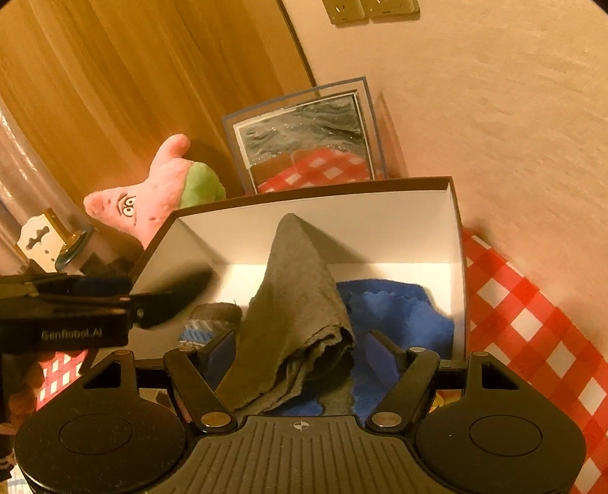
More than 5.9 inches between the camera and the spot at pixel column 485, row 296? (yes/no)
yes
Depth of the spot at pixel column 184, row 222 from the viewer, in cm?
37.2 centimeters
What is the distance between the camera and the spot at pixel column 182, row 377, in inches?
2.8 inches
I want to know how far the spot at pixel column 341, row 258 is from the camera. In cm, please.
34.1 centimeters
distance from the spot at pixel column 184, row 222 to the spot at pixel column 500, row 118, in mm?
388 millimeters
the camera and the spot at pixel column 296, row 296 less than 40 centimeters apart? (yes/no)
yes
